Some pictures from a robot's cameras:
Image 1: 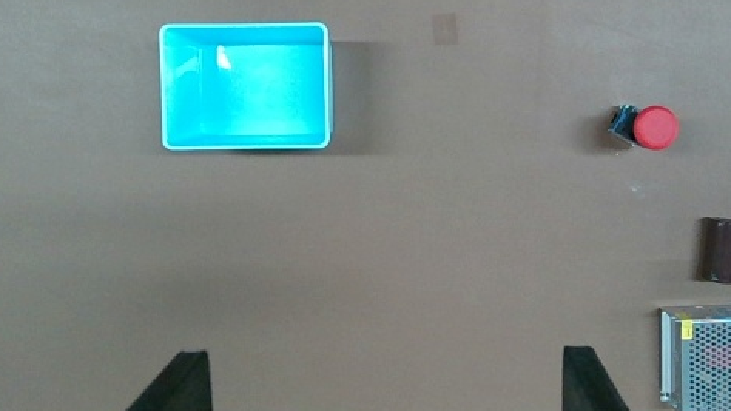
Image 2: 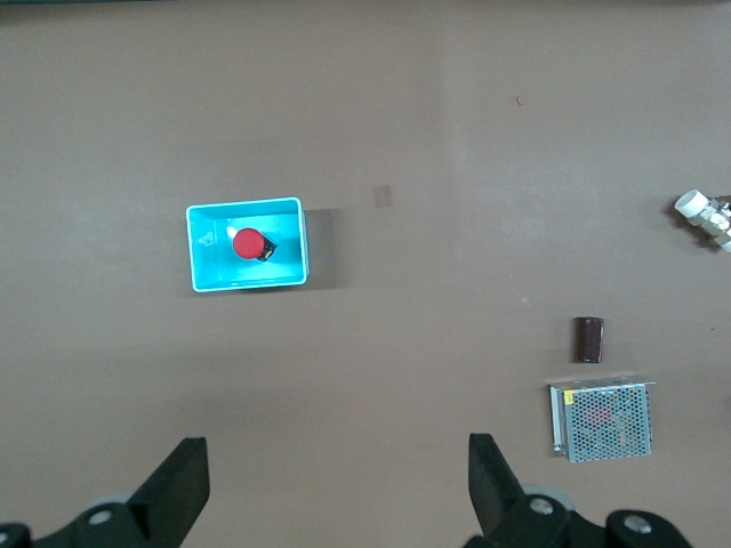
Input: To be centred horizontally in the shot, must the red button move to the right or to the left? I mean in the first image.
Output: Left.
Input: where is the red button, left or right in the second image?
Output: Left.
